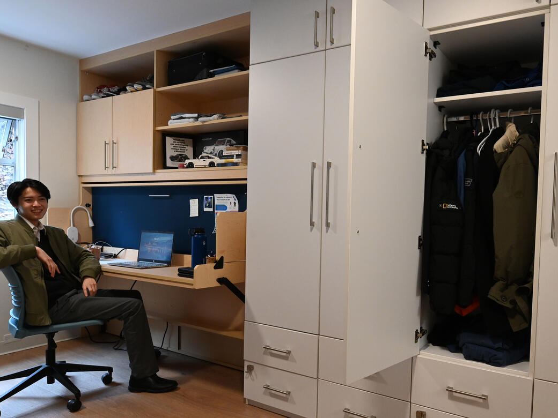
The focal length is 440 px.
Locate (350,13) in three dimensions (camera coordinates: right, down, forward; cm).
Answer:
(37, -102, 231)

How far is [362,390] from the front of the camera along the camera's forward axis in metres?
2.33

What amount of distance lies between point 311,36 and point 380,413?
2048 millimetres

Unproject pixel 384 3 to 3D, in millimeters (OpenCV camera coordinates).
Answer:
(439, -853, 1833)

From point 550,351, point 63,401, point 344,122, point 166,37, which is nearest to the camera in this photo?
point 550,351

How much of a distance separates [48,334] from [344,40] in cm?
255

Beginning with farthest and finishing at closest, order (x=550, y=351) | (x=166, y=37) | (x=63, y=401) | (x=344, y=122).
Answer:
1. (x=166, y=37)
2. (x=63, y=401)
3. (x=344, y=122)
4. (x=550, y=351)

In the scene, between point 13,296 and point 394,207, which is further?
point 13,296

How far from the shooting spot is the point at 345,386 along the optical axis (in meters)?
2.37

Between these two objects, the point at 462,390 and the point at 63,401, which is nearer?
the point at 462,390

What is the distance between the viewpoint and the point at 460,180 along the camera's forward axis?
216 cm

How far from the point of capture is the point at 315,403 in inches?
96.9

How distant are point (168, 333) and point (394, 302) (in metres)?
2.48

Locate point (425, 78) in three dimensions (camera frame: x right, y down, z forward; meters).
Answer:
(0.71, -0.63, 2.13)

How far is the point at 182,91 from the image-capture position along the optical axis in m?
3.55

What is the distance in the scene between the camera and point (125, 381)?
3.13 meters

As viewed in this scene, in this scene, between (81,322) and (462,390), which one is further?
(81,322)

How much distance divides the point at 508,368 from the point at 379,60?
4.77 feet

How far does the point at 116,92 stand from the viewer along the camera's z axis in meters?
4.05

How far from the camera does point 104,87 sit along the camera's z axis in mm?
4180

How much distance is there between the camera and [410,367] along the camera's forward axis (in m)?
2.17

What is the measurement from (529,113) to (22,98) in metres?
3.87

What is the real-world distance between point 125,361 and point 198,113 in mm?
2101
